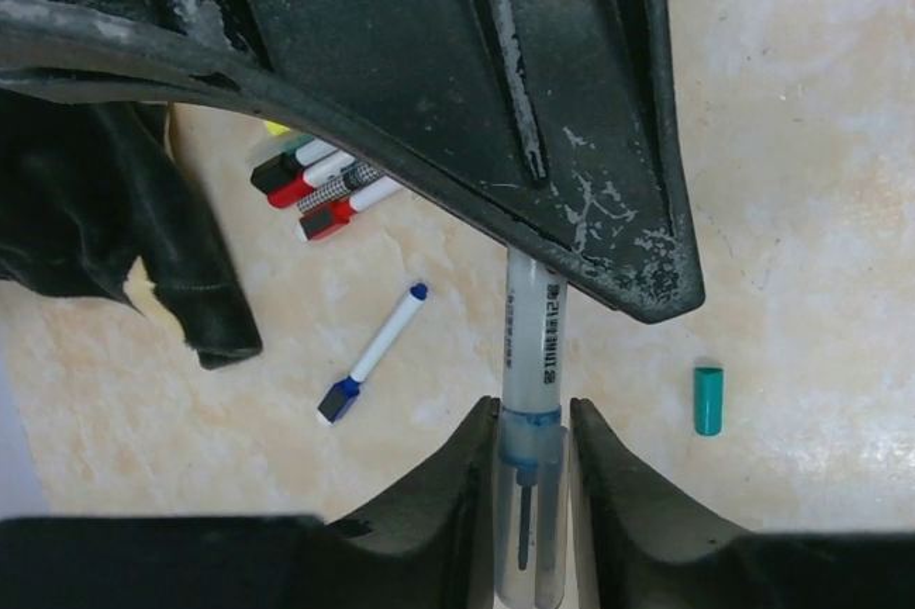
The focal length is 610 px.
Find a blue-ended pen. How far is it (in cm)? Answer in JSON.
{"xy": [379, 350], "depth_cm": 33.7}
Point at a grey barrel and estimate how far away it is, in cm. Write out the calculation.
Location: (535, 331)
Opposite edges: (497, 430), (568, 430)
Span in the image = 568 − 497 = 71 px
True span ≈ 1.4 cm
Depth = focal length × true span ÷ span in the image = 610 × 1.4 ÷ 71 = 12.0 cm
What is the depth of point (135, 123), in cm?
32.6
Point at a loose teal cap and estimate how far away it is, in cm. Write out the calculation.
Location: (707, 401)
Opposite edges: (708, 364), (708, 436)
Span in the image = 436 − 364 = 72 px
True span ≈ 3.3 cm
Depth = focal length × true span ÷ span in the image = 610 × 3.3 ÷ 72 = 28.0 cm
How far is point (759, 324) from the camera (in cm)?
26.8
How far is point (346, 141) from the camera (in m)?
0.086
